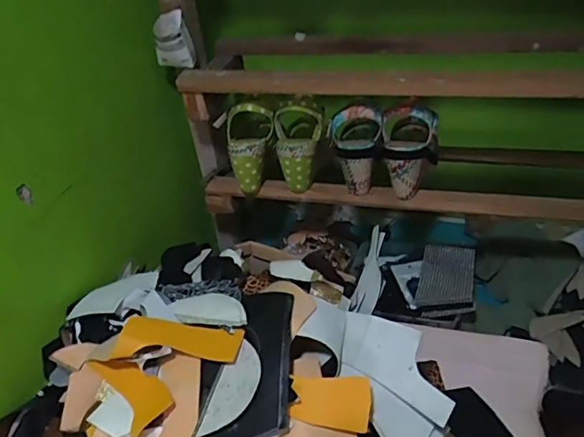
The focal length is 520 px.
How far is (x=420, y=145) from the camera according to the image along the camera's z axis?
77.2 cm

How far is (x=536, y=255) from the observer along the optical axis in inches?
37.59

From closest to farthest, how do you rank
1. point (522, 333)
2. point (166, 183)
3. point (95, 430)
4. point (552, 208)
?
point (95, 430) < point (552, 208) < point (522, 333) < point (166, 183)

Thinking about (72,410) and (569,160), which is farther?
(569,160)

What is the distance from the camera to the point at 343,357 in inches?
21.87

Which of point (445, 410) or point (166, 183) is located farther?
point (166, 183)

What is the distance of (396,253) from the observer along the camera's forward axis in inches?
39.40

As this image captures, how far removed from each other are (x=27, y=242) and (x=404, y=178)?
523mm

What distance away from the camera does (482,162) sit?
925mm

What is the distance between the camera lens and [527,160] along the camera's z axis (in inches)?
35.72

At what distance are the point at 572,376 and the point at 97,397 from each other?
0.69m

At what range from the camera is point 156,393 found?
0.53m

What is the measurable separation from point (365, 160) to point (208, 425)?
0.45 metres

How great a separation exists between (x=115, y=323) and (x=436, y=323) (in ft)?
1.67

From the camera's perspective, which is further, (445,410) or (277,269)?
(277,269)

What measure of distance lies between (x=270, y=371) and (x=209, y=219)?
1.843 ft

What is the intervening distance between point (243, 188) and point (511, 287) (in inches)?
20.79

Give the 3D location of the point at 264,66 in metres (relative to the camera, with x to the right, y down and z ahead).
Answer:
(-0.052, -0.287, 0.973)

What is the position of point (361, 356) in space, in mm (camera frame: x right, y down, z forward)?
(74, 148, 553)

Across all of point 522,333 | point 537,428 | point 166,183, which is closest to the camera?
point 537,428

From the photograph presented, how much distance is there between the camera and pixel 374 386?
1.772 ft

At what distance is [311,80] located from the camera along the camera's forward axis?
0.76m

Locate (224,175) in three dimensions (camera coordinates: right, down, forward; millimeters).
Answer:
(-124, -81, 958)
